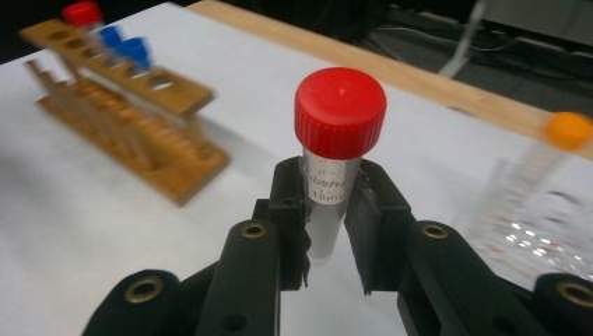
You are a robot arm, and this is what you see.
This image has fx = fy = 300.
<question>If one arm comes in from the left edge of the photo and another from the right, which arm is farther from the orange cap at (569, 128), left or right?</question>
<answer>left</answer>
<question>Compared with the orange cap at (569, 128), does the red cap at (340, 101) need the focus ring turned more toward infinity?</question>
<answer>no</answer>
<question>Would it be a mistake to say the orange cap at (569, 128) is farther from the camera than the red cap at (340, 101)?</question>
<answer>no</answer>
